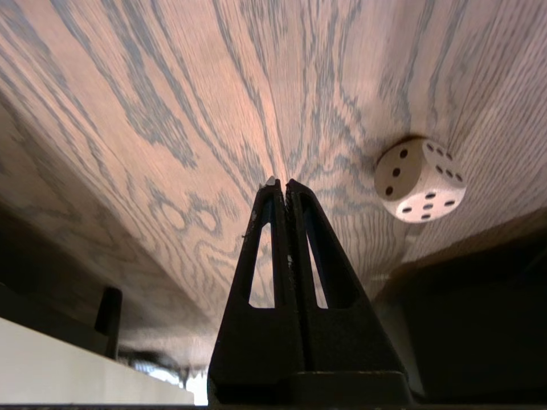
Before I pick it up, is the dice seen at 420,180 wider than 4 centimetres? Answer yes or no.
Yes
